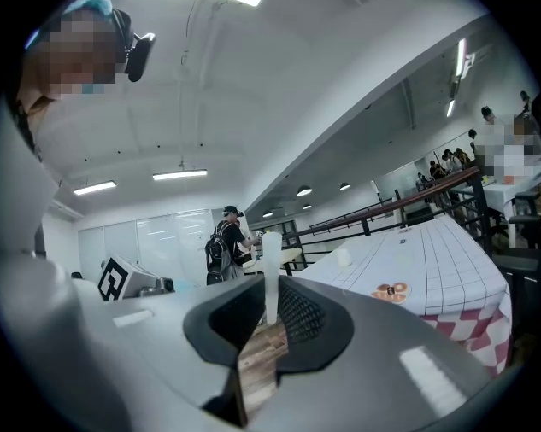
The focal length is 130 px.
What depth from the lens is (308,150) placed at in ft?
5.91

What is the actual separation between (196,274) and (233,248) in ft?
8.37

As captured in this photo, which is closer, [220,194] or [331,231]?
[220,194]

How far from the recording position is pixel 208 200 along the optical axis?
146.01 inches

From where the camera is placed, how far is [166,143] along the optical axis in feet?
7.64

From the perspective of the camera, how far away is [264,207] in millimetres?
6522

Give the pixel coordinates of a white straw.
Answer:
(271,263)

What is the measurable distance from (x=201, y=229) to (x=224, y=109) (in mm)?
3068

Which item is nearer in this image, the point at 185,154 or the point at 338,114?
the point at 338,114

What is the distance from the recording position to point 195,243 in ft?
10.61

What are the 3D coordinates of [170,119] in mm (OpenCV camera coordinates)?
(-2048, -1965, 1841)

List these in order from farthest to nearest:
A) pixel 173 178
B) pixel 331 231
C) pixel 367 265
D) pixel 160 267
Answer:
1. pixel 331 231
2. pixel 173 178
3. pixel 160 267
4. pixel 367 265

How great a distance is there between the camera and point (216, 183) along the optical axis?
3925mm

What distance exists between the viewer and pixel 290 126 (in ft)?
6.43

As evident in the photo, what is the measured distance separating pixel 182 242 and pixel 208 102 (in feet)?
11.10

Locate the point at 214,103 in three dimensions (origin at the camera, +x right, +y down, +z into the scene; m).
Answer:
(-1.114, -2.233, 1.947)

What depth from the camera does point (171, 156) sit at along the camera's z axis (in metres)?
2.61

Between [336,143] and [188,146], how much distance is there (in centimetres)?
462.8
